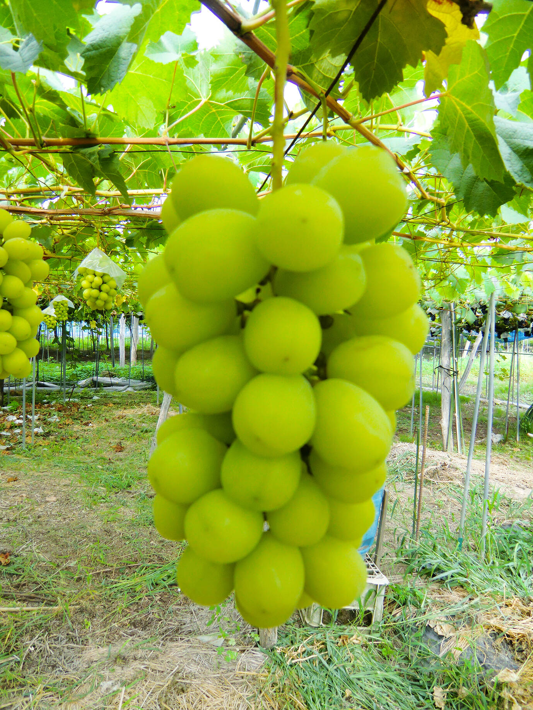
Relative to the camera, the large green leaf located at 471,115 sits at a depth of 20.5 inches.
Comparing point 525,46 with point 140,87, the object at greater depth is point 140,87.
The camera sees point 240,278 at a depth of 12.6 inches.
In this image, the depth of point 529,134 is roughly 22.8 inches.
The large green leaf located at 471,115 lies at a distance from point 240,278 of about 13.7 inches.
